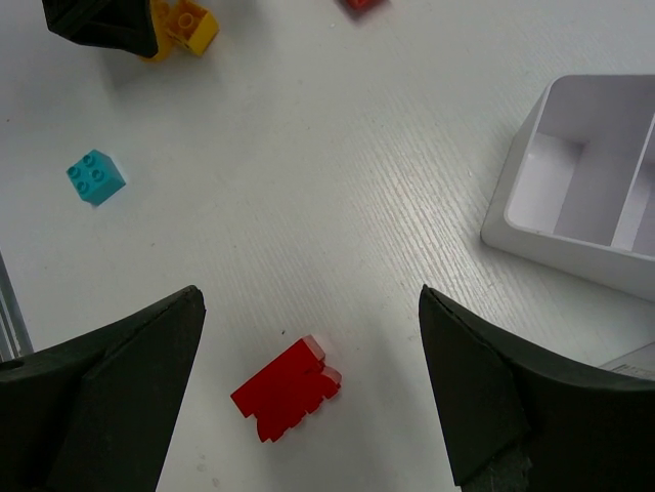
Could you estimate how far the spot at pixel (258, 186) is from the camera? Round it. around 32 centimeters
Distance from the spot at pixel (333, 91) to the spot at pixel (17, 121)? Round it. around 30 centimeters
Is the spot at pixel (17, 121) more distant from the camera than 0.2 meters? yep
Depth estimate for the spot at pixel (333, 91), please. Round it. around 32 centimeters
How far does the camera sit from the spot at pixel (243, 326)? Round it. around 31 centimeters
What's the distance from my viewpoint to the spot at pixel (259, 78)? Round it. around 33 centimeters
